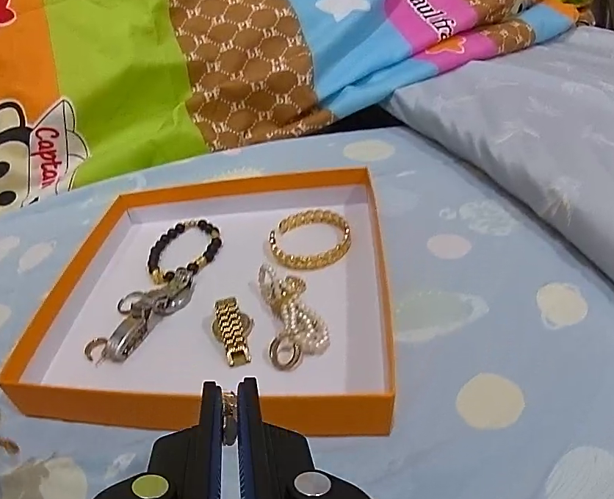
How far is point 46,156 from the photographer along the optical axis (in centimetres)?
44.7

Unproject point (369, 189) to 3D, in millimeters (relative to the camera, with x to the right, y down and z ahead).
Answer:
(46, -43, 331)

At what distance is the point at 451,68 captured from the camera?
50.0cm

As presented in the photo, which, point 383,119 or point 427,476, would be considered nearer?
point 427,476

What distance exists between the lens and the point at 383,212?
341mm

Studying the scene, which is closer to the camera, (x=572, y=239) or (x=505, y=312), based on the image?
(x=505, y=312)

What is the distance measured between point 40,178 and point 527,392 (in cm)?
50.7

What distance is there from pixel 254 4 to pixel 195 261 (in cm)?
34.6

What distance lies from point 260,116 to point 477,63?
276 millimetres

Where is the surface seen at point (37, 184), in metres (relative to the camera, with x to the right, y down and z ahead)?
(-0.303, -0.080, 0.451)

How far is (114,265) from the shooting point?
0.323 meters

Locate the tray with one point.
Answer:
[189, 403]

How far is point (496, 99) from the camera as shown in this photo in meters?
0.415

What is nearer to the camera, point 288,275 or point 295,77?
point 288,275

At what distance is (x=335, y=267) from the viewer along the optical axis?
11.51 inches

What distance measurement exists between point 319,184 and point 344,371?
16.3 cm

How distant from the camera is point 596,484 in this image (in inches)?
5.95

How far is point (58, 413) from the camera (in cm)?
20.4
